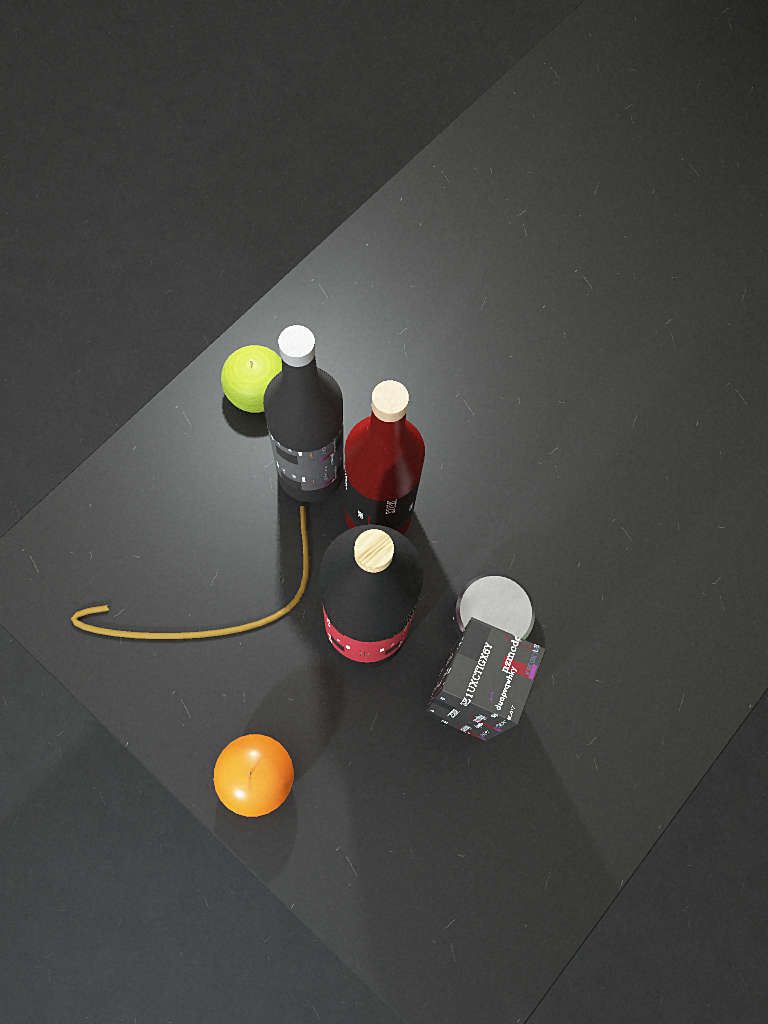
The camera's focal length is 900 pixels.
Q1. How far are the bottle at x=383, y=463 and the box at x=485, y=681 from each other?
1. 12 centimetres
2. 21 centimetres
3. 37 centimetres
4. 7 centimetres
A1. 2

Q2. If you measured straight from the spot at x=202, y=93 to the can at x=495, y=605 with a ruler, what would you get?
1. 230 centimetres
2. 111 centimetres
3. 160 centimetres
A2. 3

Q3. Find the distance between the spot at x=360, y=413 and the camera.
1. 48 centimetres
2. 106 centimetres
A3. 2

